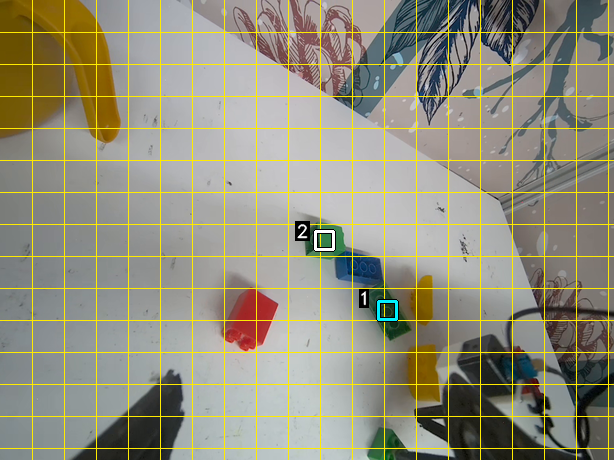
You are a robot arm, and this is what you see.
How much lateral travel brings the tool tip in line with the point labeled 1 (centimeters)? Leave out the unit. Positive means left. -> -10.0
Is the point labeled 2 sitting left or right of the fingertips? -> right
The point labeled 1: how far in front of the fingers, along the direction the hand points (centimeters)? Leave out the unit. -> 20.7
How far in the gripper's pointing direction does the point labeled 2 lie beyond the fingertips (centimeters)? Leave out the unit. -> 22.1
